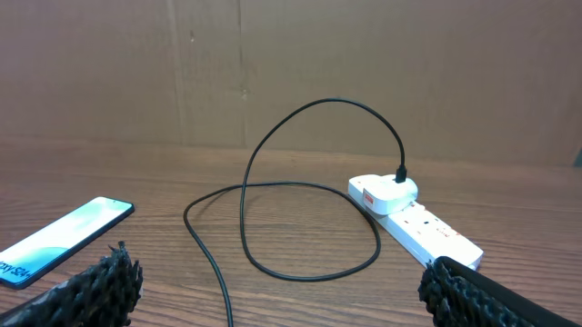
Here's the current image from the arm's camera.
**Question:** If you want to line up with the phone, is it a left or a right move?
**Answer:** left

